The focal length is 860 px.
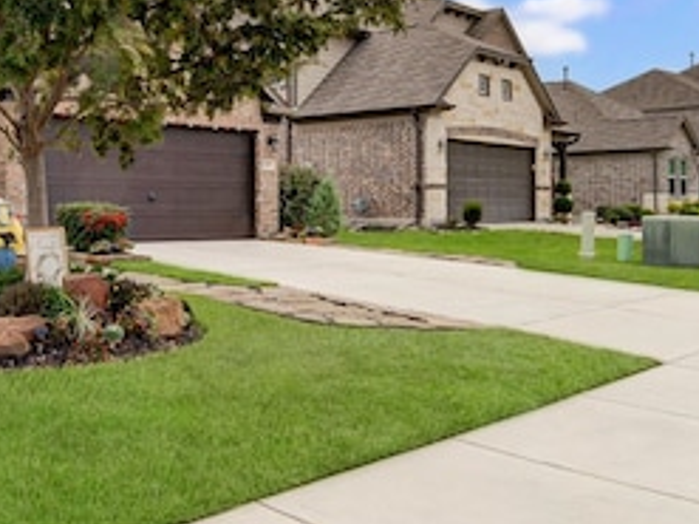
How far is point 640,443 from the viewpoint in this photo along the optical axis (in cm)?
591

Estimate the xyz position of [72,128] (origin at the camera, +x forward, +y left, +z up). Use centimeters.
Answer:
(812, 273, 130)

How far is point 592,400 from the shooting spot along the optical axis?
691 cm

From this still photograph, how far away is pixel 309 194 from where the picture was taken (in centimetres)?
2168

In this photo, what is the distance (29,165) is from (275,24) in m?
2.72

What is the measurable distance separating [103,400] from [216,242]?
1369cm

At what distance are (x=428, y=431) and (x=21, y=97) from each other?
4672mm

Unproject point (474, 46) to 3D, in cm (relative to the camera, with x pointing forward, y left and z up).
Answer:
(2649, -371, 659)

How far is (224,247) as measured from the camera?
17.8m

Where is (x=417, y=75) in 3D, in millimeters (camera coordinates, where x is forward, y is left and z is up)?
(26198, -1991, 5690)

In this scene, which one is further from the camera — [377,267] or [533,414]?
[377,267]

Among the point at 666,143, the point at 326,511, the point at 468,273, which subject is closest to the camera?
the point at 326,511

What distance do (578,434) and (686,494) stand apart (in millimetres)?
1050

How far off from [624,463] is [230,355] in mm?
3149

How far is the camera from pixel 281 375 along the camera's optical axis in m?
6.79

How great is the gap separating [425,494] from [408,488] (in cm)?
11

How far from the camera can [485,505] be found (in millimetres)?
4695

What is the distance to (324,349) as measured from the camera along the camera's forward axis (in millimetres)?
7790

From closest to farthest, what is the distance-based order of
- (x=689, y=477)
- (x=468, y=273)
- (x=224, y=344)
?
(x=689, y=477) < (x=224, y=344) < (x=468, y=273)

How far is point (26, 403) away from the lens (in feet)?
18.5

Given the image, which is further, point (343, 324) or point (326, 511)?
point (343, 324)

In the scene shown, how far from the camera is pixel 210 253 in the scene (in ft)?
54.2

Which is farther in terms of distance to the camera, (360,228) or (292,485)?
(360,228)
